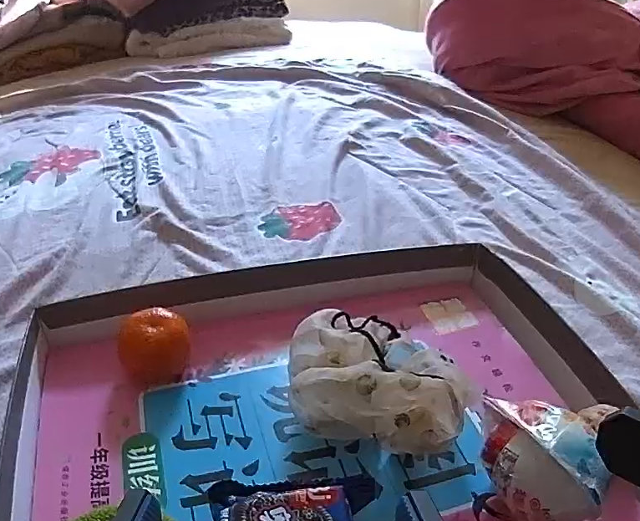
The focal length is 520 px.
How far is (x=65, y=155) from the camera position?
52.4 cm

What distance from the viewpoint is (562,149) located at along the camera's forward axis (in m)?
0.666

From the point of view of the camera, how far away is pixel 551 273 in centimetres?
38.0

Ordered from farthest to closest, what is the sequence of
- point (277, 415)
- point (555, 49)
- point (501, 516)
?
point (555, 49) > point (277, 415) > point (501, 516)

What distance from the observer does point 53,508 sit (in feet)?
0.628

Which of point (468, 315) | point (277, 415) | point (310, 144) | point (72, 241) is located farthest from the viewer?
point (310, 144)

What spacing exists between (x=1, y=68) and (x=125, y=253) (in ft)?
3.082

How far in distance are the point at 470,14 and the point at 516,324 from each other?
0.694m

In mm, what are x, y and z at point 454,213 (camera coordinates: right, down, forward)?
(122, -45, 460)

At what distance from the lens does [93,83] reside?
2.472 feet

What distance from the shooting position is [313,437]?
0.238 metres

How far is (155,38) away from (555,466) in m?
1.145

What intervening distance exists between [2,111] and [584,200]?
2.702 ft

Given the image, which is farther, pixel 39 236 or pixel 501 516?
pixel 39 236

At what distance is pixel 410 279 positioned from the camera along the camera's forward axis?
35.0 cm

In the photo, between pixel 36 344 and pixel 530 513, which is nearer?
pixel 530 513

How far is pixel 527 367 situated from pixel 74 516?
0.259m

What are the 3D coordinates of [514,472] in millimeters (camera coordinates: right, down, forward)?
(78, 80, 180)

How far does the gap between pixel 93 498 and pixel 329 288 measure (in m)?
0.193

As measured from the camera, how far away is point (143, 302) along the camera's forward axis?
0.298 metres

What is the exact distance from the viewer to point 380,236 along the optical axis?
41.9 cm

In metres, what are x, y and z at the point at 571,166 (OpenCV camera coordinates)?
(0.297, -0.123, 0.560)
